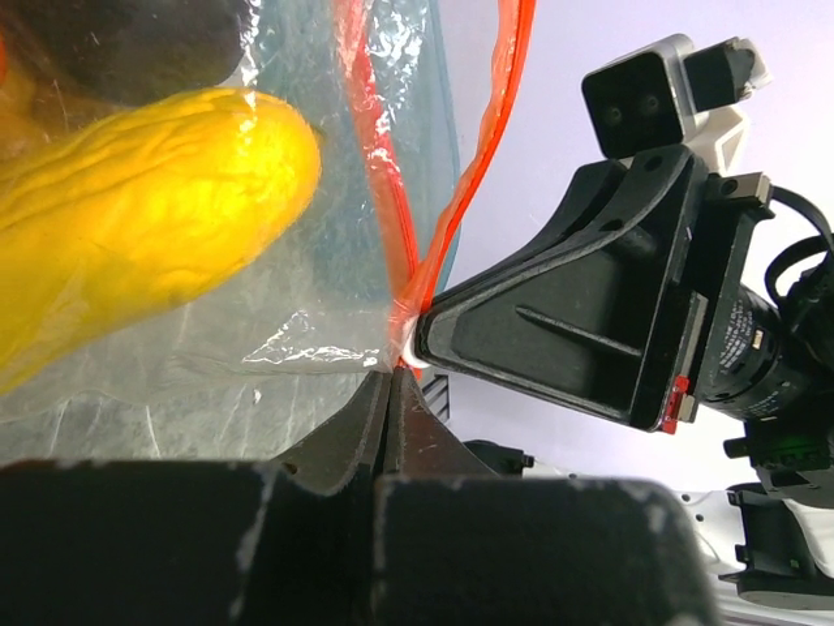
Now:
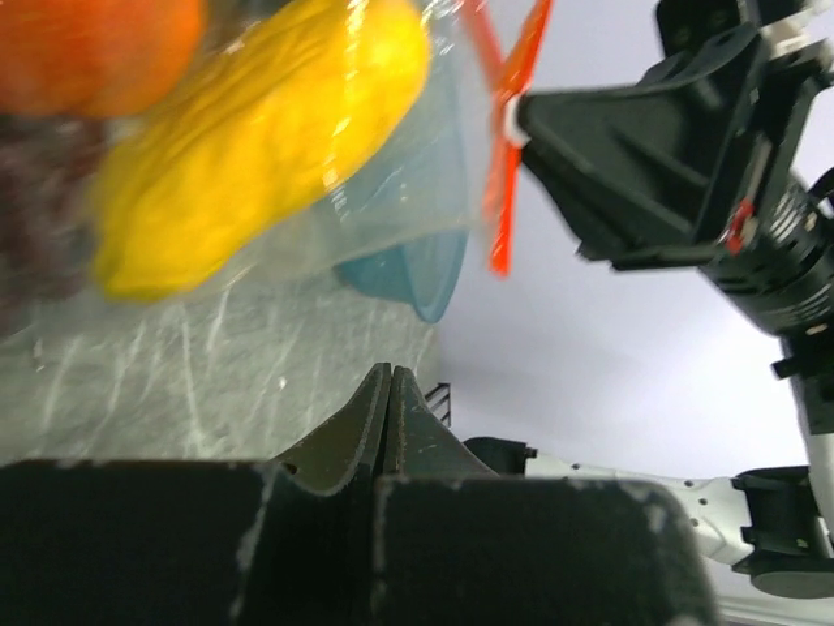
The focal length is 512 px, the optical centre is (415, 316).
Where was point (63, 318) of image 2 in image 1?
out of view
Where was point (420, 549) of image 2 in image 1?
on the gripper
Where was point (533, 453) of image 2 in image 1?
[530, 461]
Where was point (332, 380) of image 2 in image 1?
[315, 386]
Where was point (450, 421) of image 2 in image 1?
[448, 414]
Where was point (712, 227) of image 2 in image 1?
moved
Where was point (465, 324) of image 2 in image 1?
hidden
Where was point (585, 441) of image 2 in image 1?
[585, 435]
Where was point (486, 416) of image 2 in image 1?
[484, 409]
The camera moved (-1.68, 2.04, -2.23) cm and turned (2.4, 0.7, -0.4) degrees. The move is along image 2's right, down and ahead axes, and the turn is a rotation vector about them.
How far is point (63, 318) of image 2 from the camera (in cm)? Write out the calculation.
In image 1: out of view, so can't triangulate
Depth by eye ≈ 20.6 cm
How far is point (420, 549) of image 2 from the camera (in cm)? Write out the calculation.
In image 1: it moves with the camera, so can't triangulate
Depth by eye ≈ 3.0 cm
